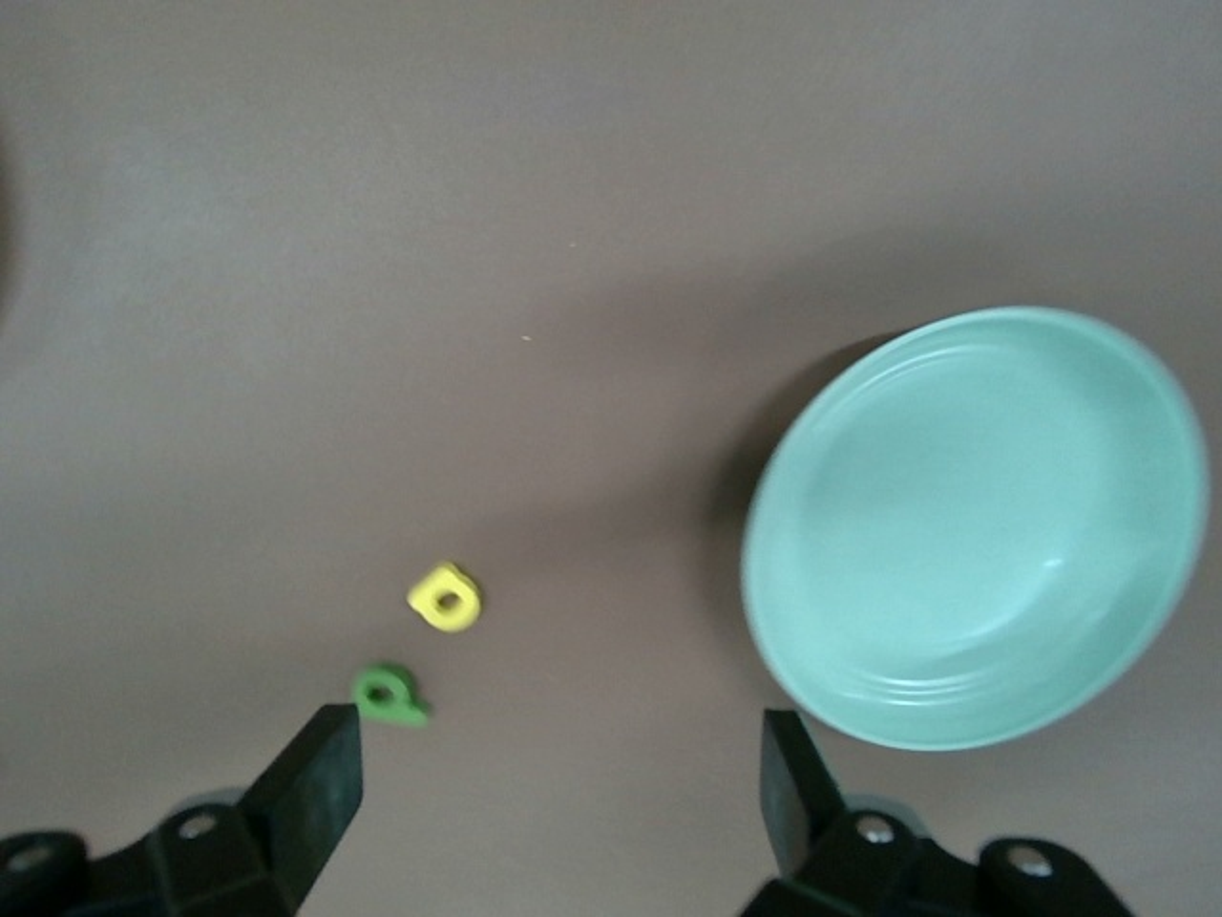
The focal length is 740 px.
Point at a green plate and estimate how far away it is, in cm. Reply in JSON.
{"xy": [978, 520], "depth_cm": 32.8}
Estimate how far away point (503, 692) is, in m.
0.336
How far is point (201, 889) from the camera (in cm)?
9.5
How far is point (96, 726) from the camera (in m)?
0.324
